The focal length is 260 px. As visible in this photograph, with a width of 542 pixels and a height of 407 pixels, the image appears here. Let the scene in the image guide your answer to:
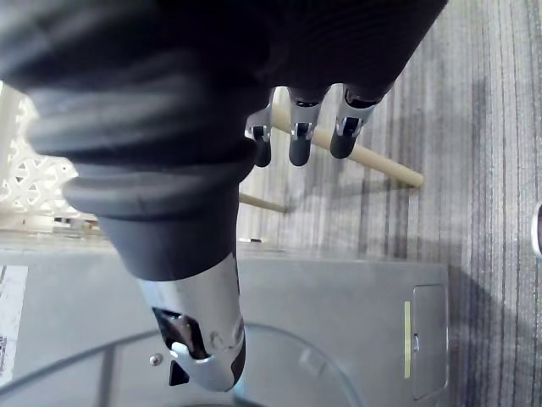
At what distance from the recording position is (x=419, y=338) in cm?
36.0

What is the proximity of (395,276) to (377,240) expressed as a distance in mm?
197

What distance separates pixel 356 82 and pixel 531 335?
0.451 meters

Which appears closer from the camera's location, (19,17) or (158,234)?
(19,17)

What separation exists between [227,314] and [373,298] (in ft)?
0.973

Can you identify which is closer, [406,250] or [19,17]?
[19,17]

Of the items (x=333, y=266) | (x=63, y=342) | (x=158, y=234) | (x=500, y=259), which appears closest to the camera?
(x=158, y=234)

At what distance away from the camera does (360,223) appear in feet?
1.866

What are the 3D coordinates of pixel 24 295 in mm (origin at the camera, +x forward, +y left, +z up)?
(147, 143, -48)

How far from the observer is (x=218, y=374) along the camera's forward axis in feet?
0.246

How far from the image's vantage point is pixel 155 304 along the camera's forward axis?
64mm

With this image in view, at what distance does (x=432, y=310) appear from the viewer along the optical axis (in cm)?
38.3

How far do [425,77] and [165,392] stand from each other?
626mm

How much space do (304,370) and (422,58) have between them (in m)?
0.587

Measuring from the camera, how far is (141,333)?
0.179 meters

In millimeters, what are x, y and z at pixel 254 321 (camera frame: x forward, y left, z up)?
(229, 11, -98)

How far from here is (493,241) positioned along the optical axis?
376 millimetres

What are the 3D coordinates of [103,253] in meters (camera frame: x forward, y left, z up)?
(0.173, 0.111, -0.028)

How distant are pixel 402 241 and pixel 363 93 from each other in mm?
456

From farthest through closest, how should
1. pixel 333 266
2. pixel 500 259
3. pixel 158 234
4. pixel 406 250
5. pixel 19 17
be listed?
pixel 406 250, pixel 500 259, pixel 333 266, pixel 158 234, pixel 19 17

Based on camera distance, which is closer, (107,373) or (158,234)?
(158,234)

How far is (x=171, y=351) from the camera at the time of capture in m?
0.071

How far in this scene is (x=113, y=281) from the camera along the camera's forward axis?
0.173m
